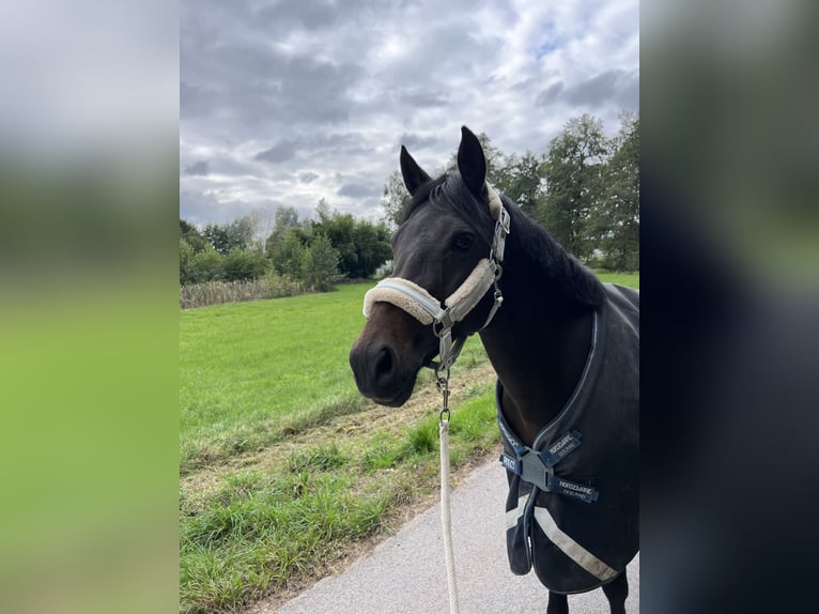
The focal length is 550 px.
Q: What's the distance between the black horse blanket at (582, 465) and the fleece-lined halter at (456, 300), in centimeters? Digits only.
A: 56
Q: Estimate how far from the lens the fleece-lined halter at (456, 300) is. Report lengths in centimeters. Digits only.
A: 137
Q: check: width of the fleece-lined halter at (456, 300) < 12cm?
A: no
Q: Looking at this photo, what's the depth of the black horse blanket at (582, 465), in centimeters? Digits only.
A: 145
